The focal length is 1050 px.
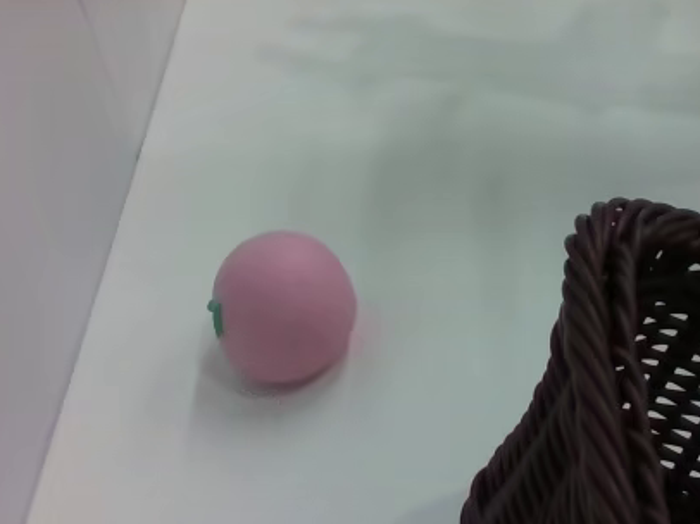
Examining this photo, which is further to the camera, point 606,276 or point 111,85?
point 111,85

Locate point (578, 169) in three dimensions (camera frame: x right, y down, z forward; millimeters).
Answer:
(119, -48, 543)

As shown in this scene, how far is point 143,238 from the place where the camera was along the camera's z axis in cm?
55.0

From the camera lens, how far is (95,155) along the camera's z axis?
53.1 cm

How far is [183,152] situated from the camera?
605mm

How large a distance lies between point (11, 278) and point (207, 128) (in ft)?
0.723

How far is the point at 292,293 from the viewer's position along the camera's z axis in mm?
426

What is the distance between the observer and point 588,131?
566 millimetres

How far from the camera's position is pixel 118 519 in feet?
1.373

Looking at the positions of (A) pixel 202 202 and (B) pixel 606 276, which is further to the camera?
(A) pixel 202 202

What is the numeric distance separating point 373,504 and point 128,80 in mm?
302

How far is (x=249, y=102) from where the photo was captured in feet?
2.082

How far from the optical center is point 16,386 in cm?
42.2

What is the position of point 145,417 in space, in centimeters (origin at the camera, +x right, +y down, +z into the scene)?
(-8.8, 6.8, 45.7)

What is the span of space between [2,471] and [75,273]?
11.7 cm

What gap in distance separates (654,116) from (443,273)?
6.38 inches

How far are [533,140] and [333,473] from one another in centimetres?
23.6

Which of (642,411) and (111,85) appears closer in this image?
(642,411)

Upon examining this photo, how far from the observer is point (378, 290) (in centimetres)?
49.7

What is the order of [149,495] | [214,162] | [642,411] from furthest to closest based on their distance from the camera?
[214,162], [149,495], [642,411]

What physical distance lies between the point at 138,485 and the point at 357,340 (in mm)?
114

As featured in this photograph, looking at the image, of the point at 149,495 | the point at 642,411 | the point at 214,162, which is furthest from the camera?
the point at 214,162

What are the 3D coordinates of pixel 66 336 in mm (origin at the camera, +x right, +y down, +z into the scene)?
(-128, 34, 479)
